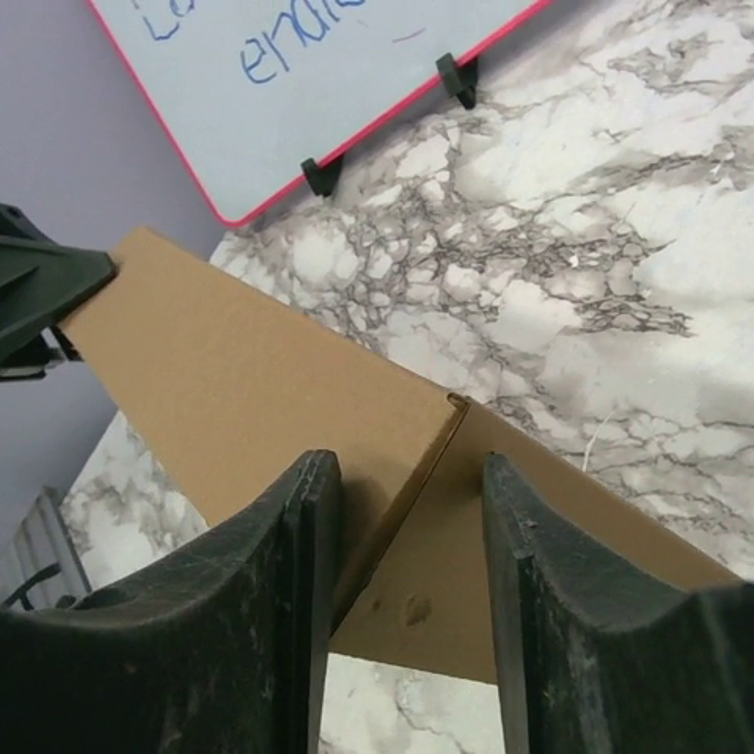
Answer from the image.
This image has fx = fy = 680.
**Question:** How far is the box at <244, 388> from where the picture was taken? In centimetres, please. Leave out the unit.
**Answer:** 19.6

**Question:** Is the gripper pointing at the box at <244, 388> tightly enough, meaning within 2 cm? (yes/no)
**Answer:** no

